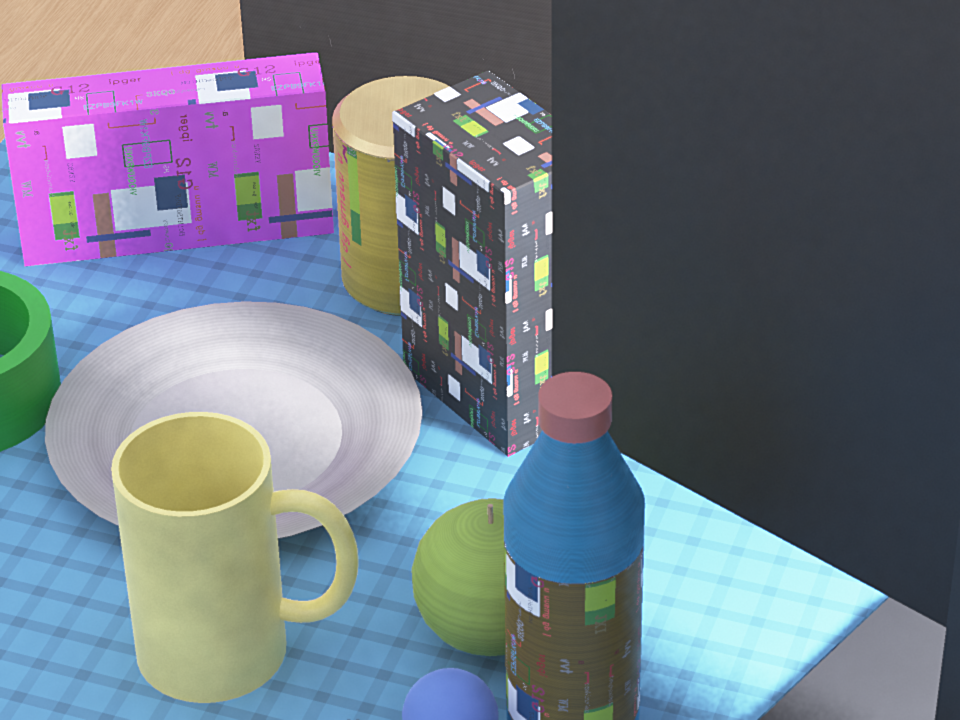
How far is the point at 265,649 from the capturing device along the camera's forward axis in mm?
1255

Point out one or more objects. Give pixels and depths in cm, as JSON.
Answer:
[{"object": "mug", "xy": [213, 556], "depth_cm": 120.2}, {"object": "plate", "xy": [254, 374], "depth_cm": 143.4}]

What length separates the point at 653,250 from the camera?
117.9 cm

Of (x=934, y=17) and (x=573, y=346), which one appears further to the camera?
(x=573, y=346)

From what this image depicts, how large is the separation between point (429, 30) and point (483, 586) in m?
0.753

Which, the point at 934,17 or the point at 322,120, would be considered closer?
the point at 934,17

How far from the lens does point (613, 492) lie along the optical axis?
1.136 m

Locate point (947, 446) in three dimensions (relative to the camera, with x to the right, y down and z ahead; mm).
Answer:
(190, 35, 1117)

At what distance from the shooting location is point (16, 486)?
1.375m

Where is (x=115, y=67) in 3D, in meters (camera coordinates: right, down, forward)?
(-0.368, -0.295, 2.781)

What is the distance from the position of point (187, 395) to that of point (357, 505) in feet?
0.448

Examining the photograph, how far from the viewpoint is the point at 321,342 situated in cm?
144.1

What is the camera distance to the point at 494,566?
1.234 meters

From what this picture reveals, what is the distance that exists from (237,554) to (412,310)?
9.36 inches

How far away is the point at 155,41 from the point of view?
281.7 centimetres

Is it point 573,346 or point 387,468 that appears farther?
point 387,468

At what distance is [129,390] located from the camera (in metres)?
1.418

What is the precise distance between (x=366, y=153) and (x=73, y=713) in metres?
0.335
